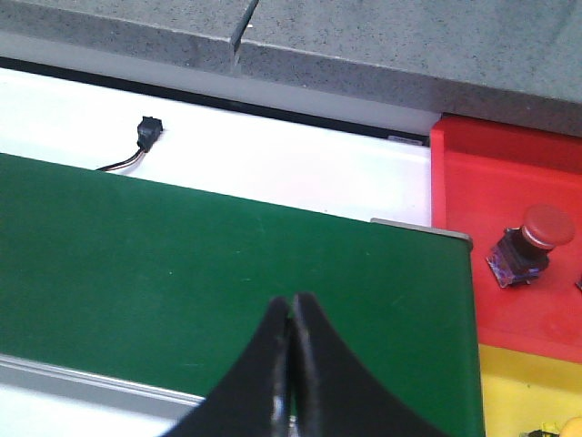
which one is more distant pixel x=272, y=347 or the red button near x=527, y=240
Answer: red button near x=527, y=240
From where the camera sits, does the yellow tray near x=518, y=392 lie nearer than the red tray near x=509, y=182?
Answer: yes
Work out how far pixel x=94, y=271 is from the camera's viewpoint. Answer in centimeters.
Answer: 30.4
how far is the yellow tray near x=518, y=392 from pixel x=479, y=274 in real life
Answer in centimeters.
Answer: 10.0
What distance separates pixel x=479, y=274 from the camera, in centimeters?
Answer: 39.9
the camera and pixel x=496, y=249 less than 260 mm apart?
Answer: no
